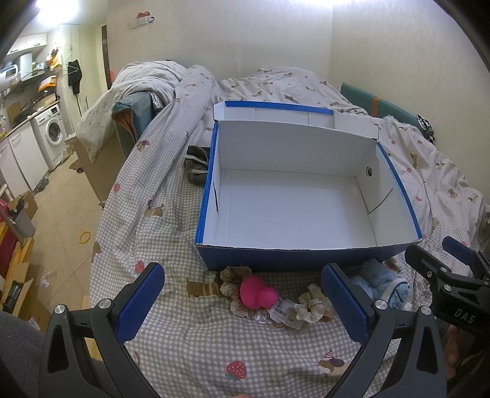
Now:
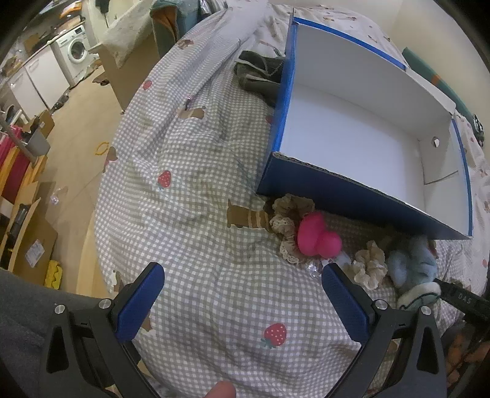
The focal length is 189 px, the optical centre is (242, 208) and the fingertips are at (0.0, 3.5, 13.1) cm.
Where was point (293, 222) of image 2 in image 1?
[236, 286]
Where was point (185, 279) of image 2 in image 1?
[162, 336]
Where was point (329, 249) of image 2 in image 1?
[267, 301]
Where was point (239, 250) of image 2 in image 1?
[199, 313]
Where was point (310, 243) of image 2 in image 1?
[251, 300]
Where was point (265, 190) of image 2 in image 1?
[213, 267]
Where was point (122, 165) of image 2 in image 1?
[106, 257]
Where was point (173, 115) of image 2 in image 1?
[140, 214]
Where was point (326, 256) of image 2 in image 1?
[268, 306]
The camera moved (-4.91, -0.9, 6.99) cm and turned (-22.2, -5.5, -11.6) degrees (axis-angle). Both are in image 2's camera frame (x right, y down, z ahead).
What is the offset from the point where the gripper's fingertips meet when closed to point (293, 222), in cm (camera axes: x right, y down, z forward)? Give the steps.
Match in image 1: (236, 286)
Lens distortion: too large to triangulate
Depth by eye ≈ 19.3 cm
Right of the camera = (x - centre x) * depth / focal length = (293 - 242) * 19.3 / 189 = 5.2 cm
Down from the camera = (y - centre y) * depth / focal length = (222 - 208) * 19.3 / 189 = 1.4 cm
From the fingertips = (right, down, depth) - fingertips = (5.2, 1.4, 19.3) - (0.0, 3.5, 13.1) = (5.2, -2.1, 6.2) cm
Between the fingers? no
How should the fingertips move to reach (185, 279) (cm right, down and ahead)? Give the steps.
Match in image 1: (162, 336)
Lens distortion: too large to triangulate
Depth by eye ≈ 16.6 cm
Right of the camera ≈ -5.5 cm
Down from the camera ≈ 6.8 cm
From the fingertips = (right, down, depth) - fingertips = (-5.5, 6.8, 16.6) - (0.0, 3.5, 13.1) = (-5.5, 3.3, 3.5) cm
Between the fingers? no
